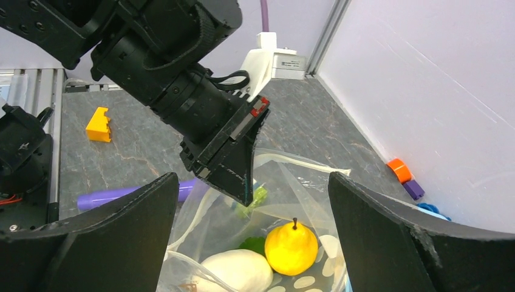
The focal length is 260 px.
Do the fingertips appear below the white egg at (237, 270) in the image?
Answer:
no
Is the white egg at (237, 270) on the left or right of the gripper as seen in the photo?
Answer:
left
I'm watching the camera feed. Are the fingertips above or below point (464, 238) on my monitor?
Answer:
above
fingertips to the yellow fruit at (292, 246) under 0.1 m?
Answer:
no
